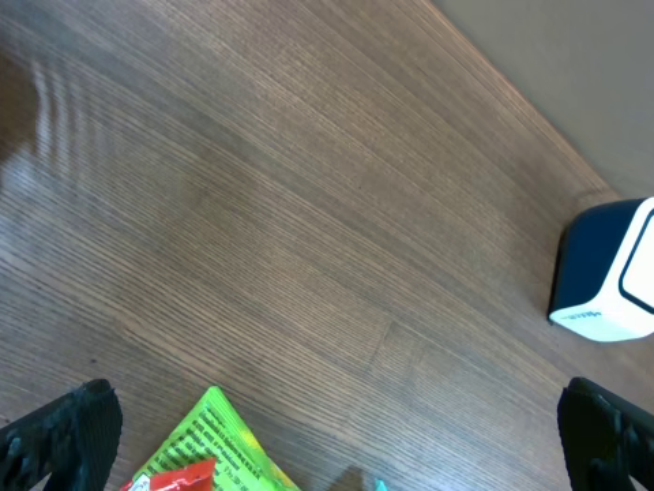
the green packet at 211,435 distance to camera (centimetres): 23.3
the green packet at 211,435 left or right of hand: left
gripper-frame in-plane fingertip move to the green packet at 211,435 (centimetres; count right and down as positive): -6.8, 12.0
